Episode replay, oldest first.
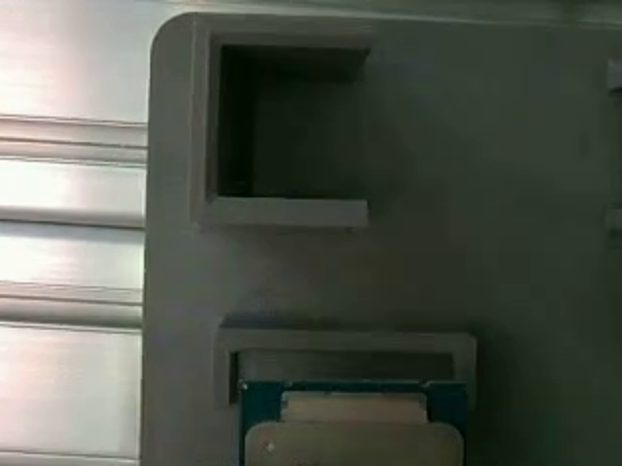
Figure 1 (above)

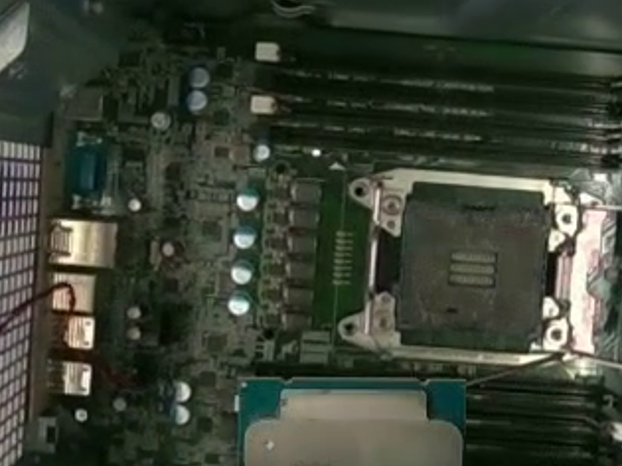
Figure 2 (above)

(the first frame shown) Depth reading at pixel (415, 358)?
The camera is separated from pixel (415, 358) by 175 mm.
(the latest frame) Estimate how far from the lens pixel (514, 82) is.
The z-distance from the camera to pixel (514, 82) is 312 mm.
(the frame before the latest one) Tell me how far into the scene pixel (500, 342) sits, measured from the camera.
The camera's distance to pixel (500, 342) comes out to 184 mm.
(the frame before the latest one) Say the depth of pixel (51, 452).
Pixel (51, 452) lies at roughly 189 mm from the camera.
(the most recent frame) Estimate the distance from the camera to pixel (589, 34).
Pixel (589, 34) appears at a camera distance of 293 mm.
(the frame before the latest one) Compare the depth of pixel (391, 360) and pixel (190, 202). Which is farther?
Ranking pixel (391, 360) and pixel (190, 202) by depth, the farther comes out as pixel (391, 360).
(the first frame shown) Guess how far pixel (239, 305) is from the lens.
Pixel (239, 305) sits 181 mm from the camera.
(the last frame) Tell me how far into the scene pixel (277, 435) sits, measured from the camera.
The depth at pixel (277, 435) is 154 mm.
